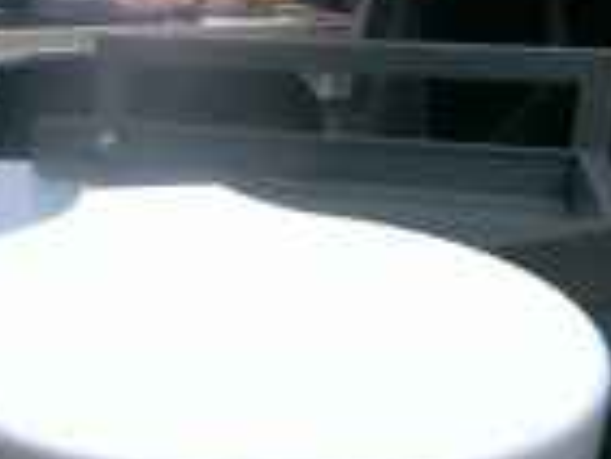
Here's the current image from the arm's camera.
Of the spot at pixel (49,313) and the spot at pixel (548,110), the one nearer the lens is the spot at pixel (49,313).
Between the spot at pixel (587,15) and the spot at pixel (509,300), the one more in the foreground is the spot at pixel (509,300).
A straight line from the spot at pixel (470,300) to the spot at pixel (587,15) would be 62.6 in long.
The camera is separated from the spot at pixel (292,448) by 2.4 in.
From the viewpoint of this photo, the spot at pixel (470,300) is 3.4 in away.
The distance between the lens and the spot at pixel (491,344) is 3.1 in.
